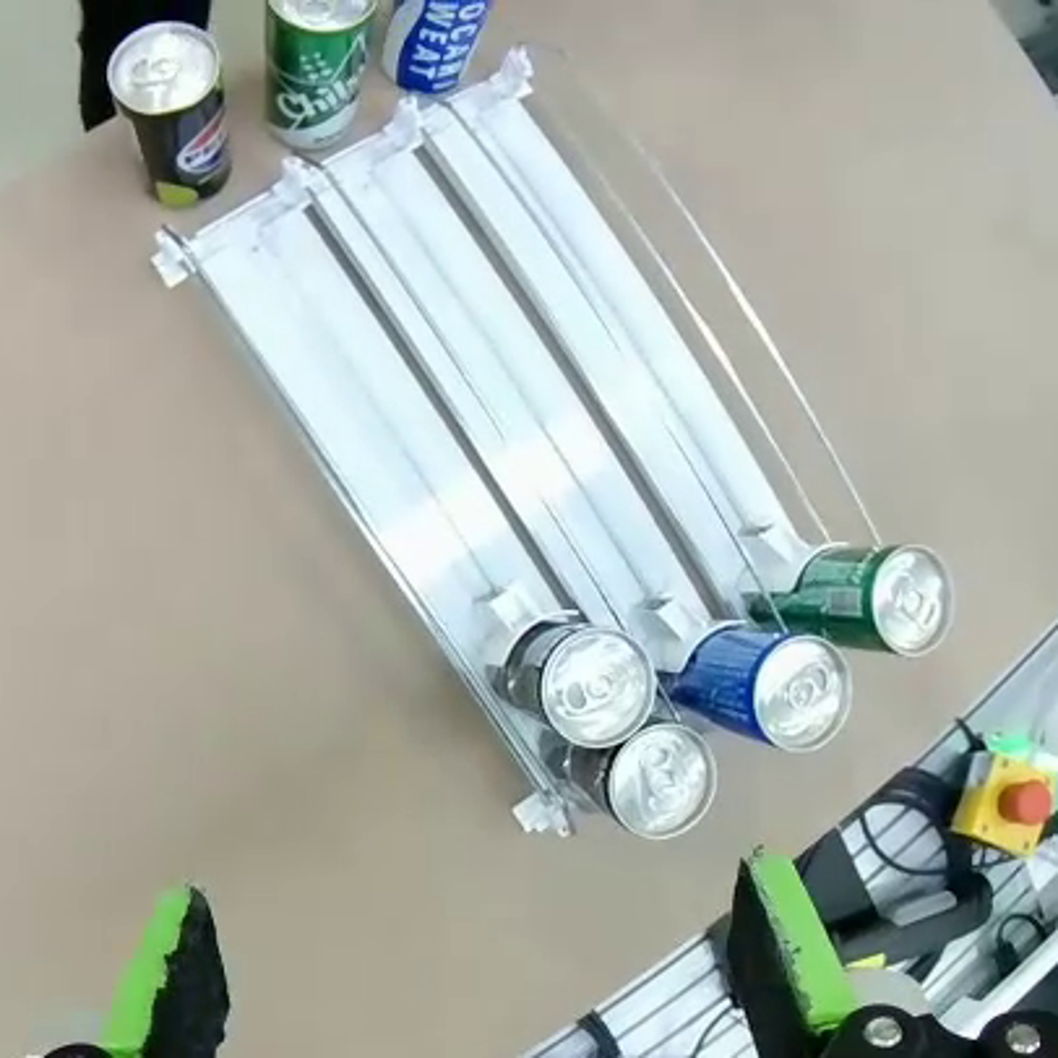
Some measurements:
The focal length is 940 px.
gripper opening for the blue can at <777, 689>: 5 cm
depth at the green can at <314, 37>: 37 cm
